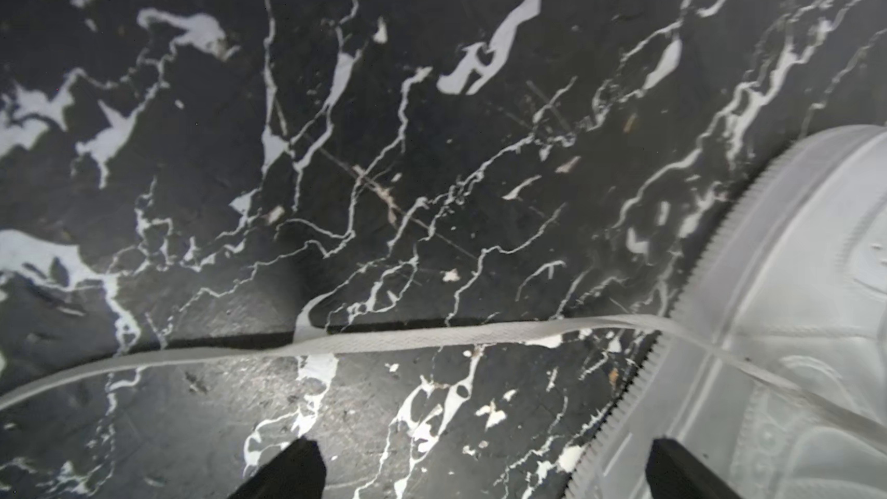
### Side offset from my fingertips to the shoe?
Right: 168 mm.

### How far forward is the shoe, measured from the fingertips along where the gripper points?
Around 84 mm.

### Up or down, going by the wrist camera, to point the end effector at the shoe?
Up.

